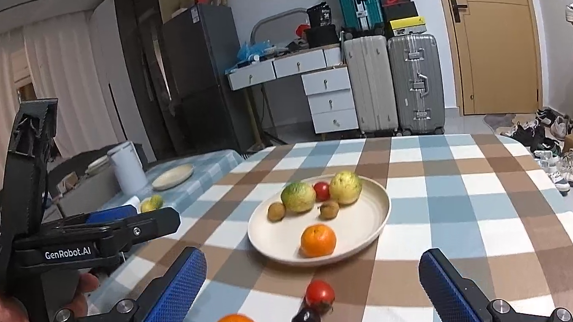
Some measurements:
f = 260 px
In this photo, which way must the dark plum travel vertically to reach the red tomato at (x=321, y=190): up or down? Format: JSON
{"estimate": "up"}
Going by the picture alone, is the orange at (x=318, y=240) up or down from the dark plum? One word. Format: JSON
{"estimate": "up"}
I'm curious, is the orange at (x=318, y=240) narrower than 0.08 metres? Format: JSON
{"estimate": true}
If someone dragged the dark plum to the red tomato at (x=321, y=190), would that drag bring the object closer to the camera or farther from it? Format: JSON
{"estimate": "farther"}
